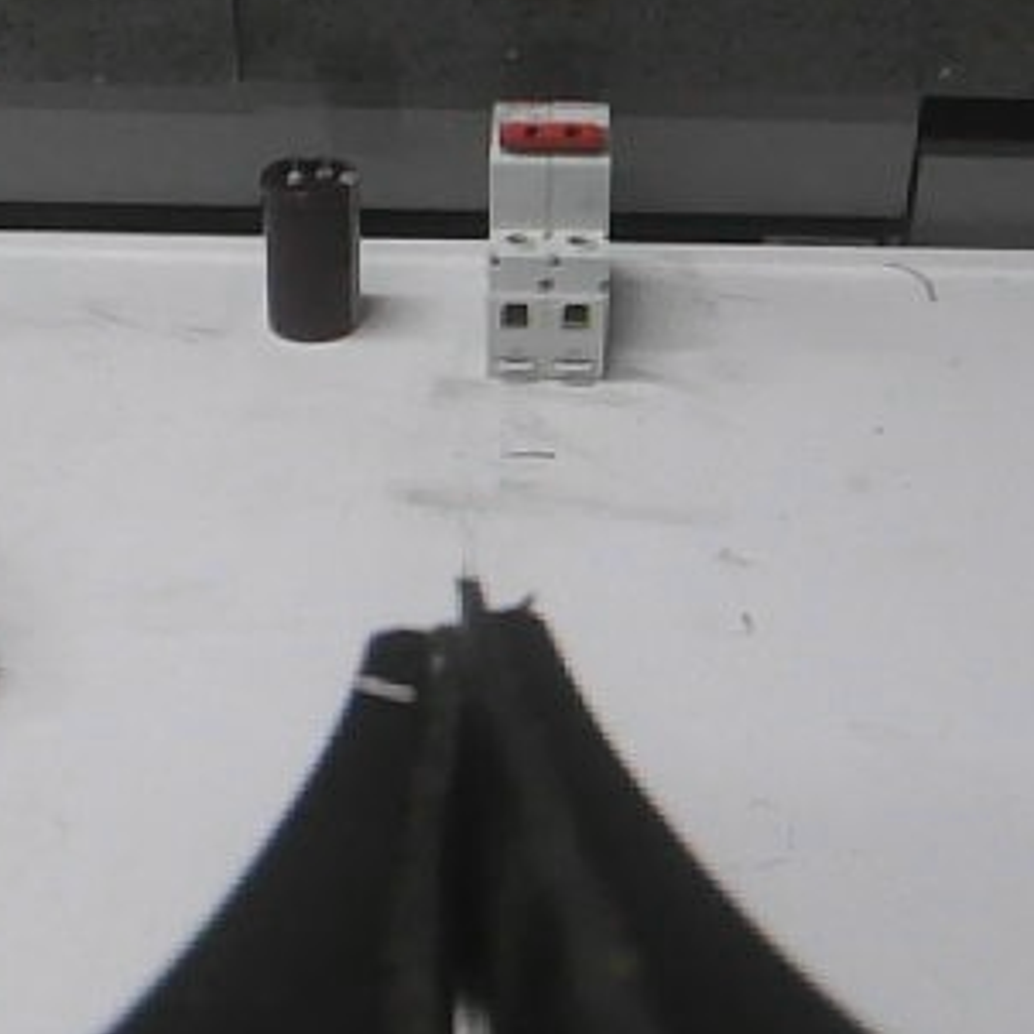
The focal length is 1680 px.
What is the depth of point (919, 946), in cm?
32.0
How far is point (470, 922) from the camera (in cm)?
9.0
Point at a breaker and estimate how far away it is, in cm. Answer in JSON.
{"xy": [549, 241], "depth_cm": 49.1}
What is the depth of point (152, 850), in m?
0.343
